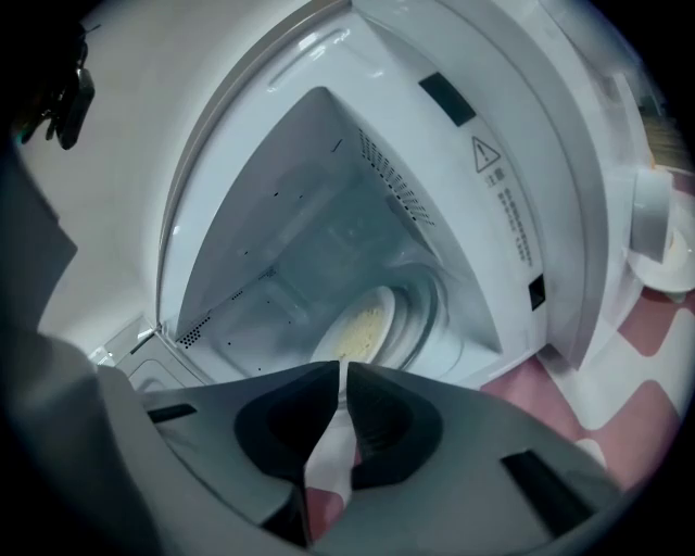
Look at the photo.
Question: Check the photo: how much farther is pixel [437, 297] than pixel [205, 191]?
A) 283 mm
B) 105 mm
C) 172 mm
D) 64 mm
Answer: B

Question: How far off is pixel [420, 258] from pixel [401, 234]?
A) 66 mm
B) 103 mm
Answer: A

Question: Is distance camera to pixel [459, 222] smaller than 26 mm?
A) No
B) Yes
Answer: A

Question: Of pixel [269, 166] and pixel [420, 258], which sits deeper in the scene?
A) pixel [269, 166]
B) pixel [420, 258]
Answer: B

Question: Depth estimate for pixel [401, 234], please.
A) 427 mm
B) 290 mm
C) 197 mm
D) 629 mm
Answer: B

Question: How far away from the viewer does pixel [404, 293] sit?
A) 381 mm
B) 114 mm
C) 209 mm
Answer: C

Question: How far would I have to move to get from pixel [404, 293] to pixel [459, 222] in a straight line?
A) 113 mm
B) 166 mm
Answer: B

